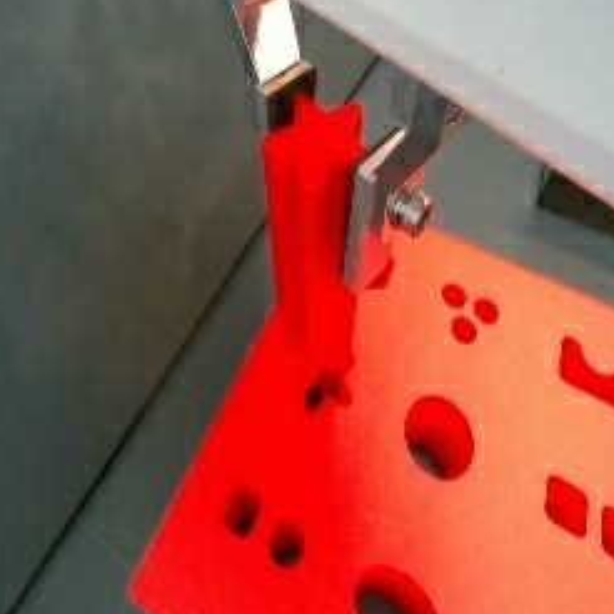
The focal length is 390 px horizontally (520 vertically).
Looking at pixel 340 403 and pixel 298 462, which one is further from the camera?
pixel 340 403

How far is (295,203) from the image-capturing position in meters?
0.121

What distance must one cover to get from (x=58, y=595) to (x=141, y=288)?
143mm

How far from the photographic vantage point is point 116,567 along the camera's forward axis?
21.8 centimetres

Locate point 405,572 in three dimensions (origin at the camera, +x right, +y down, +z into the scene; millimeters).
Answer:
(44, 90, 176)

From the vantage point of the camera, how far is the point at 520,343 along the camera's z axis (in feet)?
0.767

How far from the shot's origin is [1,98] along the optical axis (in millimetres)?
219

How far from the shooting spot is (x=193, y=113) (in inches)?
11.90

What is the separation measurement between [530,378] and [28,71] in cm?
32.5

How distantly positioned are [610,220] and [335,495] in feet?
1.039

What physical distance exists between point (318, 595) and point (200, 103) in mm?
271

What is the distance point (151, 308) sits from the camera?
0.269 metres

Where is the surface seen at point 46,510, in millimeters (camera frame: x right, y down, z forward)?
(-149, 88, 218)

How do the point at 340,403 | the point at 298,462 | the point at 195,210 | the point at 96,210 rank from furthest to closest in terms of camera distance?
the point at 195,210 → the point at 96,210 → the point at 340,403 → the point at 298,462

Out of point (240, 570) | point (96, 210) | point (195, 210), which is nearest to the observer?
point (240, 570)

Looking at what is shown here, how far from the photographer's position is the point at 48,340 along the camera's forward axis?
0.225 metres

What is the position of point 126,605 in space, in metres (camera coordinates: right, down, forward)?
(-0.099, 0.123, 0.210)

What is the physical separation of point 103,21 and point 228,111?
10.0 centimetres

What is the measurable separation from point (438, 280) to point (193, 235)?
0.178m

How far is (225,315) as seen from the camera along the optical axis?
0.989ft

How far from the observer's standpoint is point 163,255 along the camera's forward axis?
278 millimetres

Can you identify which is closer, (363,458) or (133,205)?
(363,458)
